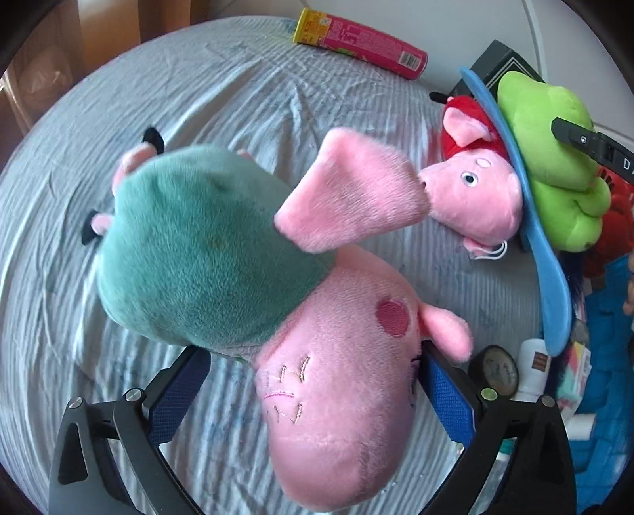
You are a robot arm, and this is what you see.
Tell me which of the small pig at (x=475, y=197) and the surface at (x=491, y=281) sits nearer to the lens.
the small pig at (x=475, y=197)
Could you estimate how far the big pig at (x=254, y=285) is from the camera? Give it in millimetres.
75 millimetres
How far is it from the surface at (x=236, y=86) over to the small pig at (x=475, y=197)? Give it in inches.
10.1 inches
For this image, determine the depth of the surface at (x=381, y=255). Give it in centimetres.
18.0 centimetres
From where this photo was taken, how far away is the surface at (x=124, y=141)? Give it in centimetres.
15.0 centimetres
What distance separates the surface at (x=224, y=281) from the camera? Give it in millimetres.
72 millimetres
